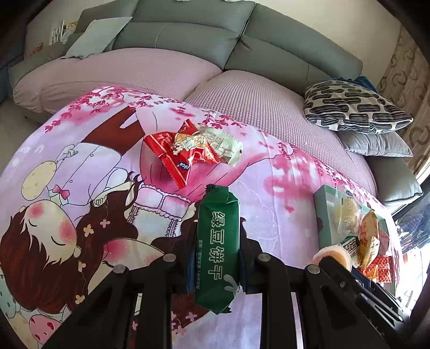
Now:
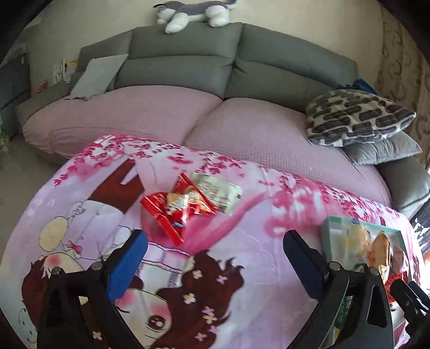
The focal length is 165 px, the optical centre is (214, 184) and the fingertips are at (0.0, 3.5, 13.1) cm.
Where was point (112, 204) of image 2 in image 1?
[109, 146]
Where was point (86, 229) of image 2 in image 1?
[76, 172]
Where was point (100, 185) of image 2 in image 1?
[96, 128]
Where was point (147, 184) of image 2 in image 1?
[148, 129]
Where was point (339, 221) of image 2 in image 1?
[333, 192]
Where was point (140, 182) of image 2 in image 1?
[140, 127]
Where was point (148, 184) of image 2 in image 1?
[149, 129]
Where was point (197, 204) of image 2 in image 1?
[203, 149]
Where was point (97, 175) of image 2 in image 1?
[93, 120]
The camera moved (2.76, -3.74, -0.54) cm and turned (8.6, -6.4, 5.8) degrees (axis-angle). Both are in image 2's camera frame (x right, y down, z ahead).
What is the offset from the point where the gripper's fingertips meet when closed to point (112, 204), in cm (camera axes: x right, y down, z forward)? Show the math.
Match in image 1: (109, 146)
Lens distortion: too large to triangulate
Depth ≈ 20.8 cm
Right of the camera ≈ -14.9 cm
Down from the camera ≈ 2.9 cm
Offset = (right, down, depth) - fingertips = (-14.9, 2.9, 20.8) - (0.0, 3.5, 13.1) = (-14.9, -0.6, 7.7) cm
Is that point where the fingertips would close? no
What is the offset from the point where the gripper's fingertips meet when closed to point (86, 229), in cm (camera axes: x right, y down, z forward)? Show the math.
Match in image 1: (76, 172)
Lens distortion: too large to triangulate
Depth ≈ 17.1 cm
Right of the camera ≈ -17.7 cm
Down from the camera ≈ 6.2 cm
Offset = (right, down, depth) - fingertips = (-17.7, 6.2, 17.1) - (0.0, 3.5, 13.1) = (-17.7, 2.7, 4.0) cm
Is that point where the fingertips would close? no
